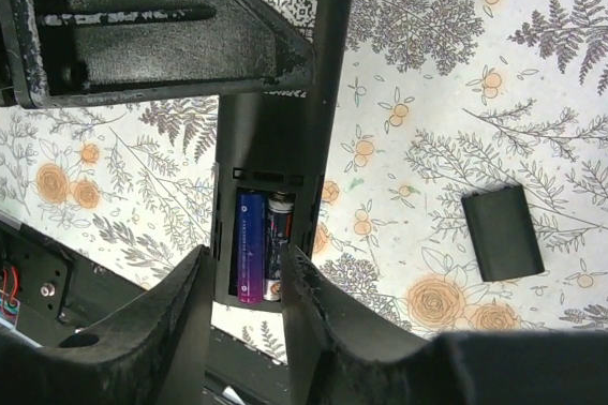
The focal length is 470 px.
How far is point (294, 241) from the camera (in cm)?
17.3
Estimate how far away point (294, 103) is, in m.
0.152
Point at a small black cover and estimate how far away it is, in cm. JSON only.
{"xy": [501, 231], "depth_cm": 31.6}
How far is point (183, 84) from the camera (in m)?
0.139
